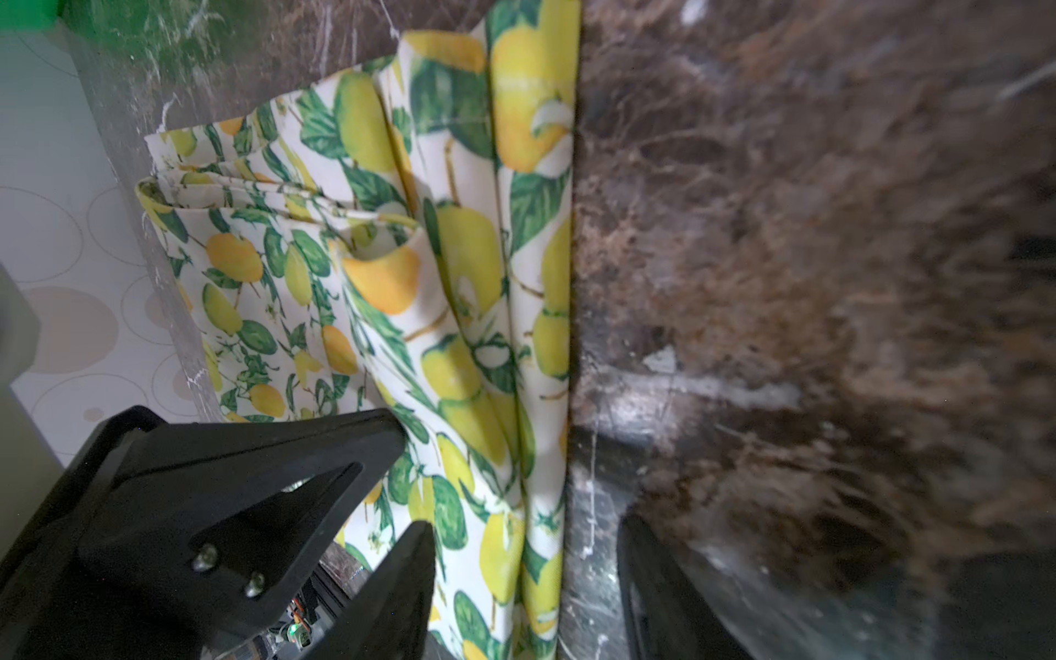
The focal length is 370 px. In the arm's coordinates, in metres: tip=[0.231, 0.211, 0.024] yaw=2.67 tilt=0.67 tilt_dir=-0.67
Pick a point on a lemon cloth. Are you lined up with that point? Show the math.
Lemon cloth: pixel (445, 182)
Where the gripper would land if it went straight down: (546, 518)
Offset right in the picture ≈ -0.020 m
Offset up in the picture ≈ 0.081 m
Picture right, in the arm's axes = (cos(yaw), sin(yaw)) = (cos(2.67), sin(2.67)) = (-0.891, 0.454)
Picture up, in the arm's axes = (-sin(yaw), cos(yaw)) = (-0.454, -0.891)
Move = offset right × picture right + offset up × picture up = -0.020 × (-0.891, 0.454) + 0.081 × (-0.454, -0.891) = (-0.019, -0.081) m
Goal = tip + move = (0.231, 0.211) + (-0.019, -0.081) = (0.212, 0.130) m
Length of the move = √((-0.019)² + (-0.081)²) = 0.083 m
Lined up (within 0.02 m)? 0.083 ≥ 0.02, so no
